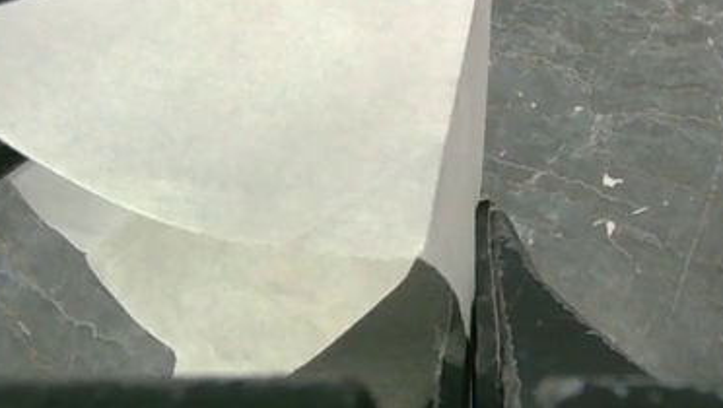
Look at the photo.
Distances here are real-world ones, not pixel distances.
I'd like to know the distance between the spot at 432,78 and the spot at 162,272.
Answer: 7.9 centimeters
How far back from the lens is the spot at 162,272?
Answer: 17.3 centimeters
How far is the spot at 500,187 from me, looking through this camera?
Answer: 45.2 centimeters
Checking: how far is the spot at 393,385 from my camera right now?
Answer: 7.6 centimeters
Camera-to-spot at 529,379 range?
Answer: 7.6 centimeters
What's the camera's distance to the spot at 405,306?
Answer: 10.0 centimeters
